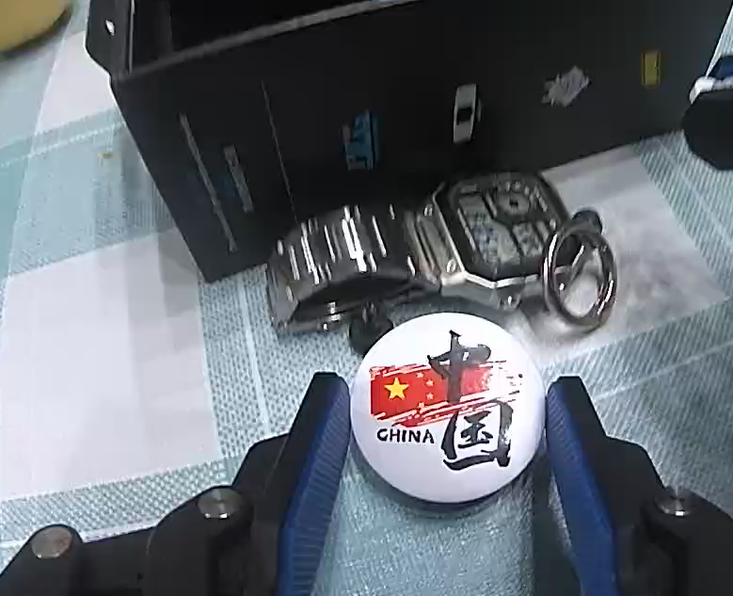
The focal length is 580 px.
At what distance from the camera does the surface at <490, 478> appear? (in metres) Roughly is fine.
Roughly 0.11 metres
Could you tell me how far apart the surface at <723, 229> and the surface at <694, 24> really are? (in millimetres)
Roughly 66 millimetres
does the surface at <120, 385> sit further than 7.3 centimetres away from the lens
Yes
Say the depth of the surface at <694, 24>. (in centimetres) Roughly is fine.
Roughly 14 centimetres
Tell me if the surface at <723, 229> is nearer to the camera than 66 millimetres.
No
